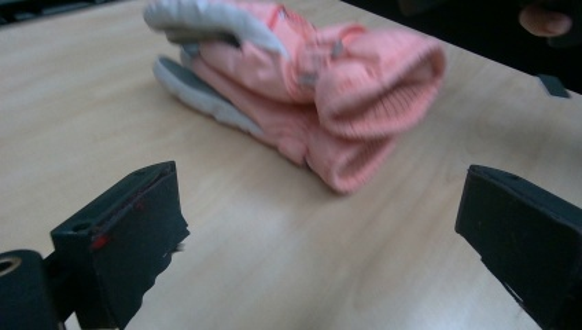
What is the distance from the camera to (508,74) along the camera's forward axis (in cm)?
35.8

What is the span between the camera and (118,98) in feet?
0.895

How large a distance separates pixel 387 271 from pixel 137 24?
403mm

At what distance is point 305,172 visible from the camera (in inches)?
9.03

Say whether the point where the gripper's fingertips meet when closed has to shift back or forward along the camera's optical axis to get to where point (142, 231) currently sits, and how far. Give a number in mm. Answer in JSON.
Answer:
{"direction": "back", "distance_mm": 42}

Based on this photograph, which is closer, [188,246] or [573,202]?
[188,246]

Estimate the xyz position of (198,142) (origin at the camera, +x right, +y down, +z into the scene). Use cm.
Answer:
(-7.5, -1.9, 24.3)

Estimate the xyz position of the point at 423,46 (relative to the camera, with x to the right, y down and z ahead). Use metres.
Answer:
(0.080, -0.072, 0.179)

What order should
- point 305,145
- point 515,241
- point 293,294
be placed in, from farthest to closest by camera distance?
point 305,145, point 293,294, point 515,241

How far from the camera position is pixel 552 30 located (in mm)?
202

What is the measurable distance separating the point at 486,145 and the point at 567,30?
98mm

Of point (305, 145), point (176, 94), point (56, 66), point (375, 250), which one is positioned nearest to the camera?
point (375, 250)

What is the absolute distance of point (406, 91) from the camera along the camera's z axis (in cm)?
19.1

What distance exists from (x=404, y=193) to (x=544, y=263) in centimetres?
15.9

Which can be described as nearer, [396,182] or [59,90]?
[396,182]

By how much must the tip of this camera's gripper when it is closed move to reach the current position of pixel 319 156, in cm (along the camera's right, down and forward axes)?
(1.0, -1.4, 9.1)

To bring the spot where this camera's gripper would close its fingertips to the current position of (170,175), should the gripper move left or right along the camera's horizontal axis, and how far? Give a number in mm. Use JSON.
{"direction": "left", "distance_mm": 44}

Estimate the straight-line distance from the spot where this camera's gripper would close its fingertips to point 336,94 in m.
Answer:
0.077

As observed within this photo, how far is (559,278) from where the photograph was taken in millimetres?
63

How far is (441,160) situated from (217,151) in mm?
185

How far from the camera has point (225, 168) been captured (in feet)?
0.742

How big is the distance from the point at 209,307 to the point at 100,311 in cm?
11.0

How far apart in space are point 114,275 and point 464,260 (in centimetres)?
19.8

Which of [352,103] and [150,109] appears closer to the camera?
[352,103]

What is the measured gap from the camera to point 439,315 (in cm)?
16.5

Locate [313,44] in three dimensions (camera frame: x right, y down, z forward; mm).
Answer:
(15, -81, 199)

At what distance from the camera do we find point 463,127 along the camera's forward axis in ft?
0.923
